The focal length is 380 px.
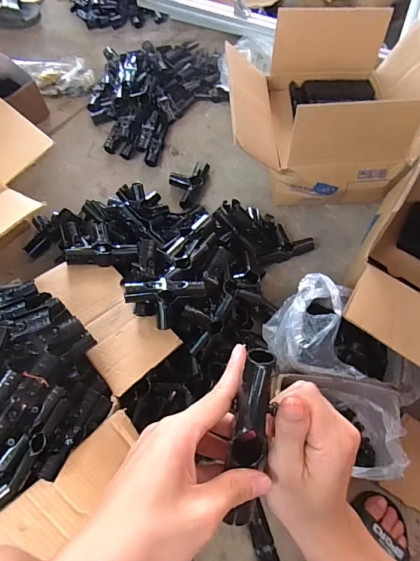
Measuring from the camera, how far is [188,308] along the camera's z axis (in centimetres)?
63.0

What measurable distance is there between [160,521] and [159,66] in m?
1.100

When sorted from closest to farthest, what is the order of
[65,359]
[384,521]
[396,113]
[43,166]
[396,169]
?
1. [65,359]
2. [384,521]
3. [396,113]
4. [396,169]
5. [43,166]

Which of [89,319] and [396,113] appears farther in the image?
[396,113]

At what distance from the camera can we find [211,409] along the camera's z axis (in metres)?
0.267

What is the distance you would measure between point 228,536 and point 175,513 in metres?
0.507

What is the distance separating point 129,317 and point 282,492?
43.4cm

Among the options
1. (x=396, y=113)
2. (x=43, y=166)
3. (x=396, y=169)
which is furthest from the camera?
(x=43, y=166)

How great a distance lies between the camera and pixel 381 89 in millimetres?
967

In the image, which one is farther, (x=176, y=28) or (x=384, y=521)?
(x=176, y=28)

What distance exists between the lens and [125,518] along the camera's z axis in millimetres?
219

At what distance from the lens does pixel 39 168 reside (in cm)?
97.8

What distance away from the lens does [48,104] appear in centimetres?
105.4

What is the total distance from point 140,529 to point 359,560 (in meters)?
0.177

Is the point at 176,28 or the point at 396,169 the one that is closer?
the point at 396,169

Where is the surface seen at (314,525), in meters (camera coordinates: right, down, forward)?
(0.078, 0.183, 0.283)

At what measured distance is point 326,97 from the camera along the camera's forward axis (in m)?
1.004

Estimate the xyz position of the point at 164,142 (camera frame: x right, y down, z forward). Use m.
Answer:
(-0.124, -0.372, 1.027)

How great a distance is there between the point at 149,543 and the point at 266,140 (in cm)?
77.9

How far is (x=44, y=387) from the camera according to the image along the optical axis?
519 mm

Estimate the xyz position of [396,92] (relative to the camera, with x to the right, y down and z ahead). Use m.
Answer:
(0.456, -0.457, 0.927)

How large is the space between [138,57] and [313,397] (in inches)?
43.90

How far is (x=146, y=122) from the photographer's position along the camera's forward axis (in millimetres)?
1004
